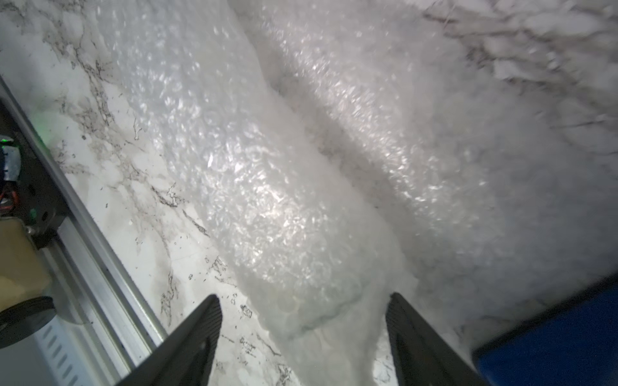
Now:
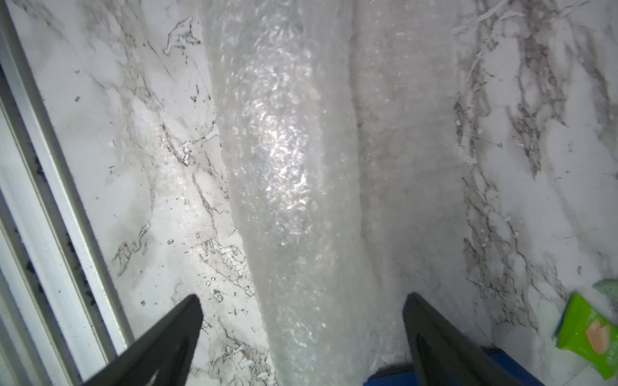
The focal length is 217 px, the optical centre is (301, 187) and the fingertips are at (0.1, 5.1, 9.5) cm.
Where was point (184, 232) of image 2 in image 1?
[196, 262]
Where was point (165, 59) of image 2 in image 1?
[138, 142]
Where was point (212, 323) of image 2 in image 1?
[252, 341]
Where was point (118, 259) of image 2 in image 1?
[164, 310]
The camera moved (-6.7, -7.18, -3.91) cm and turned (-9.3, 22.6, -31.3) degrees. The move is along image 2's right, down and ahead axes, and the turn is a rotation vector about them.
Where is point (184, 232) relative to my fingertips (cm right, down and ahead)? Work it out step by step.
Match in image 1: (196, 262)
Lens distortion: small
Without the rotation = (196, 262) rotated by (9.3, -22.6, 31.3) degrees = (39, 131)
Disparity in x = 39 − 184 = -145 px
Pixels from centre = 39 − 301 = -262 px
Depth = (focal length × move right − pixels from centre × move ahead) / disparity = (217 × (-6.7) − (-262) × (-3.91)) / (-145) = (-1453.9 − 1024.42) / (-145) = -2478.32 / (-145) = 17.1 cm
Right of the camera ≈ -9.2 cm
Down from the camera ≈ 3.3 cm
Offset = (right, down, depth) − fingertips = (-9.2, 3.3, 17.1) − (0.1, 5.1, 9.5) = (-9.3, -1.8, 7.6) cm
Would the fingertips close on that exact spot? no
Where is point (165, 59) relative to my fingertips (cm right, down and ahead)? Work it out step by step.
Match in image 1: (138, 142)
Lens distortion: small
Without the rotation = (138, 142) rotated by (9.3, -22.6, 31.3) degrees = (12, -97)
Disparity in y = -97 − 59 = -156 px
Pixels from centre = -97 − 187 = -284 px
Depth = (focal length × move down − pixels from centre × move ahead) / disparity = (217 × (-7.18) − (-284) × (-3.91)) / (-156) = (-1558.06 − 1110.44) / (-156) = -2668.5 / (-156) = 17.1 cm
Right of the camera ≈ -10.7 cm
Down from the camera ≈ -9.4 cm
Offset = (right, down, depth) − fingertips = (-10.7, -9.4, 17.1) − (0.1, 5.1, 9.5) = (-10.8, -14.5, 7.6) cm
Would the fingertips close on that exact spot? no
